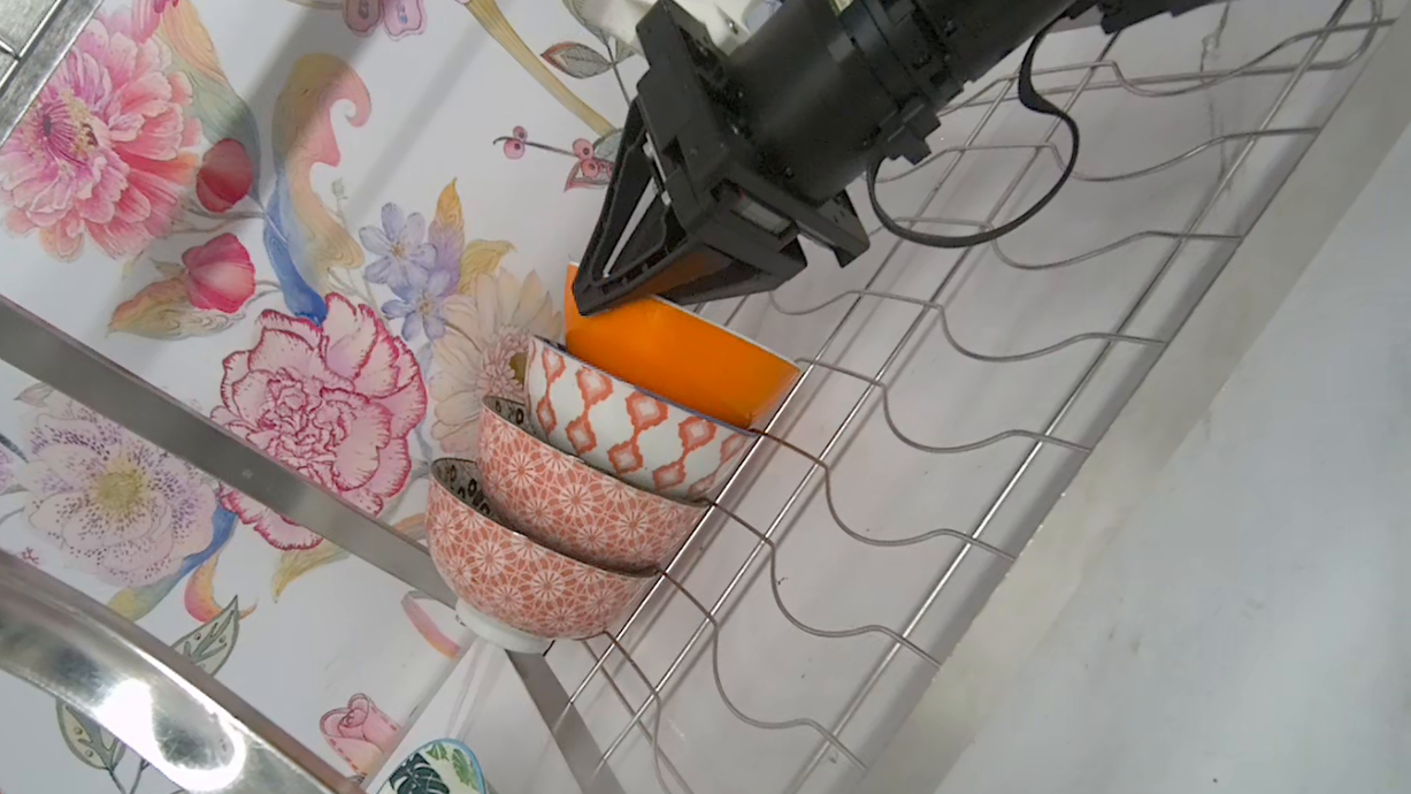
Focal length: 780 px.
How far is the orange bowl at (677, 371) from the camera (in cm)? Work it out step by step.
Physical size ≈ 9.7 cm
Opposite edges: (566, 306), (782, 401)
Size in pixels = √((782 - 566)² + (401 - 306)²) = 236 px
Depth = focal length × physical size / size in pixels = 780 × 9.7 / 236 = 32.1 cm
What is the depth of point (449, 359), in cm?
52.6
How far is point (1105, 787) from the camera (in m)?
0.226
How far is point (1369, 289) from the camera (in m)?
0.241
